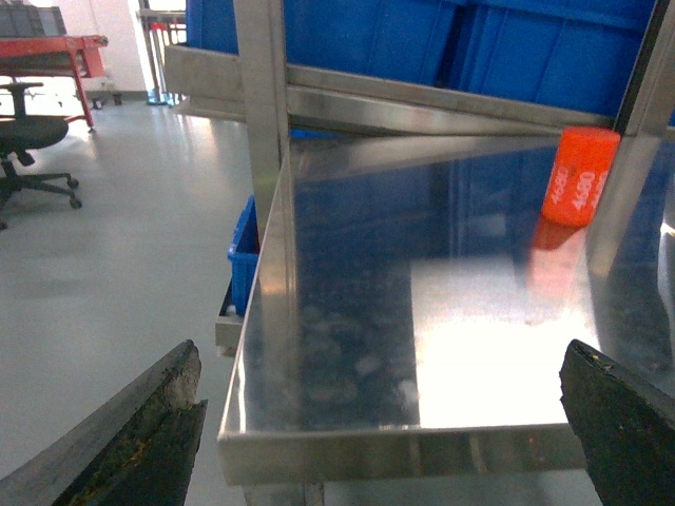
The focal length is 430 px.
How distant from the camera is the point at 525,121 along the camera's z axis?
0.739 metres

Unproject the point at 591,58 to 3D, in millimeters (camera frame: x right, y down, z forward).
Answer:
(422, -353, 722)

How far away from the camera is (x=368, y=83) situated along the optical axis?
69.8 cm

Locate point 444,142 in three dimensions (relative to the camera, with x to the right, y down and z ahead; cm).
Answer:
(15.3, -18.7, 66.1)

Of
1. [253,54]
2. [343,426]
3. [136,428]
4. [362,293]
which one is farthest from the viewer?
[253,54]

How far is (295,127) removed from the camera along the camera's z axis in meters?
0.712

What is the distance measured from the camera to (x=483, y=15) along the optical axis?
2.248ft

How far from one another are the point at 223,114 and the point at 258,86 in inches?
4.18

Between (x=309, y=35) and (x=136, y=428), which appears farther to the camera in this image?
(x=309, y=35)

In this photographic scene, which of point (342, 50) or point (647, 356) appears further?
point (342, 50)

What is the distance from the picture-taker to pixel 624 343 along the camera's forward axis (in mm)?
269

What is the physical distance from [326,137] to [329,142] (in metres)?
0.088

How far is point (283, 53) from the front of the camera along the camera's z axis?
2.022 feet

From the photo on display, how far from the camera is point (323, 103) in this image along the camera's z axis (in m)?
0.671

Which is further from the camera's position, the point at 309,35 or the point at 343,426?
the point at 309,35

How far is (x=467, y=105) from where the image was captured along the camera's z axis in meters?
0.721

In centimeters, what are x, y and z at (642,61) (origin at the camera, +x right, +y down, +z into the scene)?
(47.3, -32.1, 66.8)

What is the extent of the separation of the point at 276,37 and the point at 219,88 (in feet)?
0.437

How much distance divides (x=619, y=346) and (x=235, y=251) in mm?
791

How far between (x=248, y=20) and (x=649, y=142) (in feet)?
2.151

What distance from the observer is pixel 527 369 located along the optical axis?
0.246 meters

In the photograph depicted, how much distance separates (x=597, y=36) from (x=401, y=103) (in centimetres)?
35.5

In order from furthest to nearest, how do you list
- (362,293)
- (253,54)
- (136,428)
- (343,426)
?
(253,54) > (362,293) > (343,426) > (136,428)
